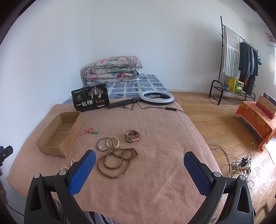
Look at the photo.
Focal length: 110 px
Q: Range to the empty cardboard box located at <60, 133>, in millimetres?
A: Close to 438 millimetres.
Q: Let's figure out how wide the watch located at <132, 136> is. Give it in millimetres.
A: Maybe 65 millimetres.
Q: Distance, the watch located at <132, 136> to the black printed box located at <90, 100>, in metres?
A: About 0.382 metres.
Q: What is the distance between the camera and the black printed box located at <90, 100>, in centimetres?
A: About 61.5 centimetres from the camera.
